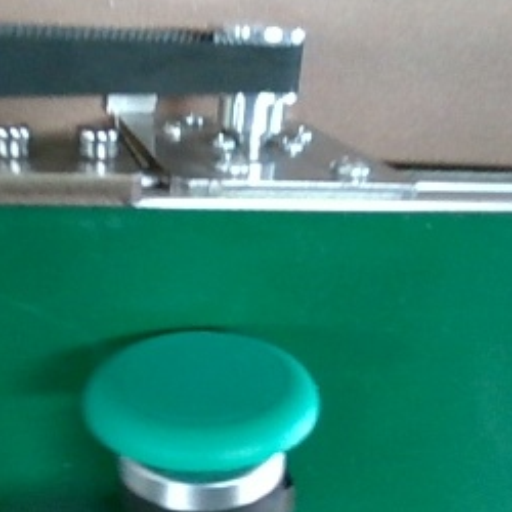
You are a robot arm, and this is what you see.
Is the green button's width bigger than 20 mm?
Yes
